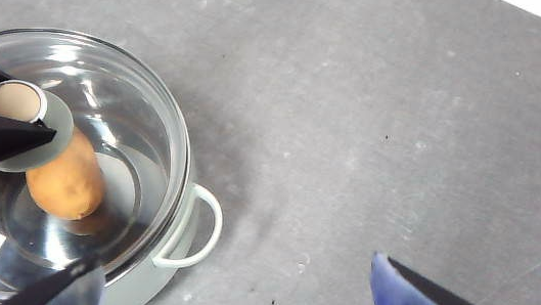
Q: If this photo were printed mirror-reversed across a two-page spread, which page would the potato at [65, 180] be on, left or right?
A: right
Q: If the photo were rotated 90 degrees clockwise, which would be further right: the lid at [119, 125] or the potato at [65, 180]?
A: the lid
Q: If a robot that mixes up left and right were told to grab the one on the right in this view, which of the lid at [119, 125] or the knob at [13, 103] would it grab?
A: the knob
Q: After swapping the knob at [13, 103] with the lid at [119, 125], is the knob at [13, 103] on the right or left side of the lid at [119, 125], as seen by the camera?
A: right
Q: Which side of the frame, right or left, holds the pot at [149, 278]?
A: left
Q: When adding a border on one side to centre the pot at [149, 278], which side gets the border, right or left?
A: left
